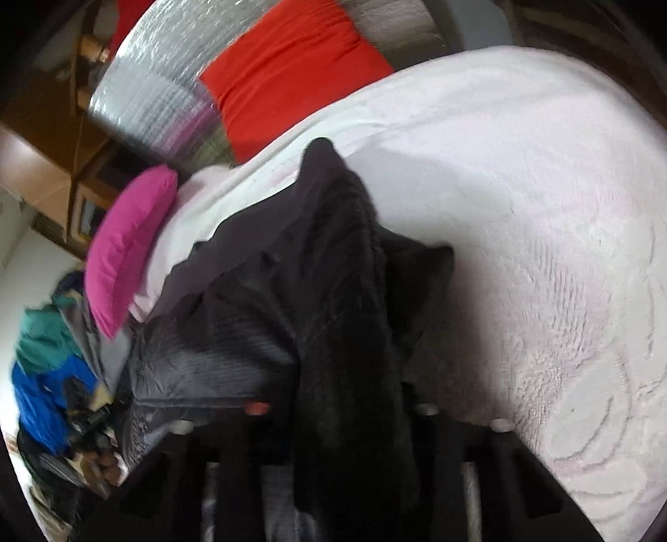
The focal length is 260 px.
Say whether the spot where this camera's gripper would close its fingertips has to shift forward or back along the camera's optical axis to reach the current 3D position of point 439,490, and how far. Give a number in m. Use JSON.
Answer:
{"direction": "back", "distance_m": 0.085}

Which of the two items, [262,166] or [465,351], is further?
[262,166]

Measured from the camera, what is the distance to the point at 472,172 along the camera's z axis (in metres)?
0.13

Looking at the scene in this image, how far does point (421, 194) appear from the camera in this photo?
151 mm

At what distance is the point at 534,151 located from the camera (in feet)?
0.36

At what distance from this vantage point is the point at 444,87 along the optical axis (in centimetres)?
19.3

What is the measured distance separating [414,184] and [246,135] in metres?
0.45

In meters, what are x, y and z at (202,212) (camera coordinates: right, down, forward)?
(-0.241, -0.146, 0.396)

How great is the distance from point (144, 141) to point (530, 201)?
1.03 metres

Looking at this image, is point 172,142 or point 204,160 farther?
point 204,160

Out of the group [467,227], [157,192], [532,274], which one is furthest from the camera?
[157,192]

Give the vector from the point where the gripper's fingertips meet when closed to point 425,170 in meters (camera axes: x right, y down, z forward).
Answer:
(0.060, -0.123, 0.027)

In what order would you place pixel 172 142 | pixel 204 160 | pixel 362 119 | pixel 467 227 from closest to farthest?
1. pixel 467 227
2. pixel 362 119
3. pixel 172 142
4. pixel 204 160

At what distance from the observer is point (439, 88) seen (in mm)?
197

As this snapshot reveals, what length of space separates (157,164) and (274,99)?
24.78 inches

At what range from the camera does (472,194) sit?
0.424 ft

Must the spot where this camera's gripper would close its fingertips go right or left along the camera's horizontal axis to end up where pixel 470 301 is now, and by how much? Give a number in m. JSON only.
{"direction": "right", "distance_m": 0.063}

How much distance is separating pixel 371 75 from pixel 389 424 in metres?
0.51

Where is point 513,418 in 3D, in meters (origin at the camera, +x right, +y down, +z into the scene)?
(0.075, 0.053, 0.080)

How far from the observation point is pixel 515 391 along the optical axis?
0.276 ft

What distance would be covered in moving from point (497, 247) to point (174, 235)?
488 millimetres

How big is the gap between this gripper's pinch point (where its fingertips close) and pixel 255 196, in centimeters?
27.0

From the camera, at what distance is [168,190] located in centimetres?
34.7

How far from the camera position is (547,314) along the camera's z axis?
8.6 centimetres

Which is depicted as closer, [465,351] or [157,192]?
[465,351]

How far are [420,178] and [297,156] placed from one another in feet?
0.65

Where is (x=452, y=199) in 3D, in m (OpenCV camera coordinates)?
(0.070, -0.057, 0.136)
